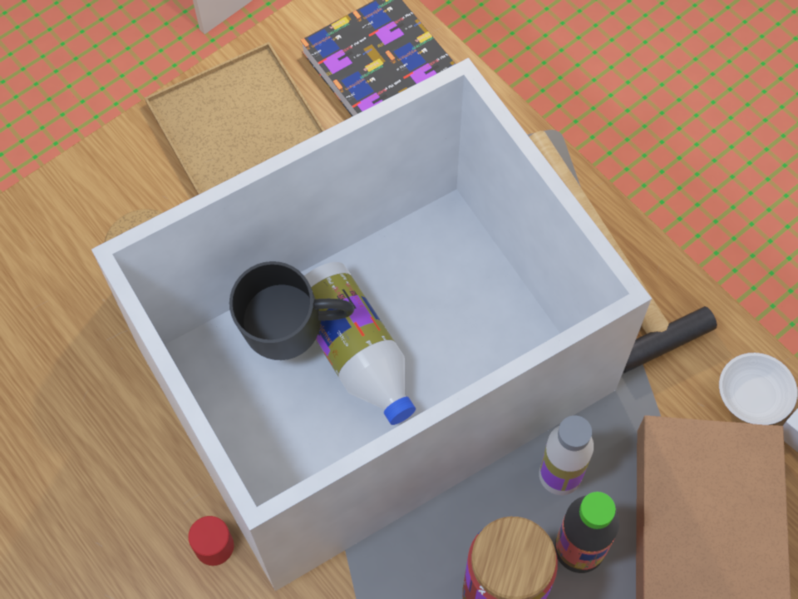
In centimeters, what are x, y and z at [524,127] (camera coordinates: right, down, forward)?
(14.3, -19.6, 147.2)

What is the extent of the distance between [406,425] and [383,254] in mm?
350

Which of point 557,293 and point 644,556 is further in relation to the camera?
point 557,293

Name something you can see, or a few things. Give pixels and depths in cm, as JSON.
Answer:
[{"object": "cylinder", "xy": [210, 541], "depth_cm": 122.6}, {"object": "mug", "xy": [280, 310], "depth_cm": 129.9}]

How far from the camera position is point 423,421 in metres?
1.08

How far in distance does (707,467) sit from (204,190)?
0.62 metres

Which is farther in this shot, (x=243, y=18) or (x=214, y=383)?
(x=243, y=18)

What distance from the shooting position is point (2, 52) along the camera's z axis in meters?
2.25

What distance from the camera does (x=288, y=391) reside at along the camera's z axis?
1.33 m

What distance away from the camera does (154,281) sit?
4.054ft

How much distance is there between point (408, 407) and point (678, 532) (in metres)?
0.28

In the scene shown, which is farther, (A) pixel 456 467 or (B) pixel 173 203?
(B) pixel 173 203

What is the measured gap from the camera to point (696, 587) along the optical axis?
1195 mm

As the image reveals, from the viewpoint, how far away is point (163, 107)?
4.858 feet

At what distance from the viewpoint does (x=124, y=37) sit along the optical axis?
2264 millimetres

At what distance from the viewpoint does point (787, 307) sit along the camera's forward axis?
2.03 meters

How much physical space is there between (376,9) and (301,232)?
34.3 cm

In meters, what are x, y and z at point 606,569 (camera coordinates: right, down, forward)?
(0.201, 0.262, 1.251)
